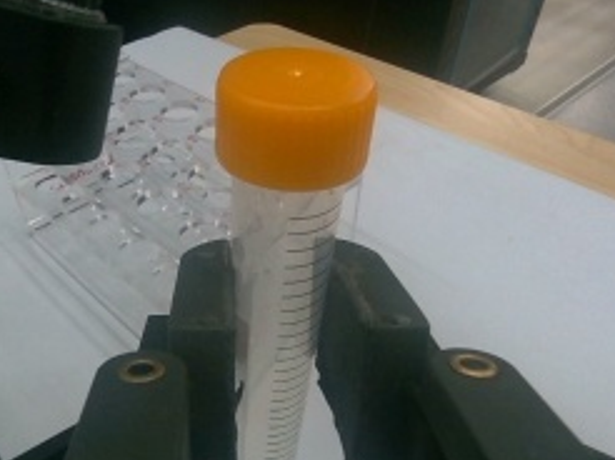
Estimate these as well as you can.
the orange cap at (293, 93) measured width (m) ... 0.018
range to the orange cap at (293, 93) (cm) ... 5.9
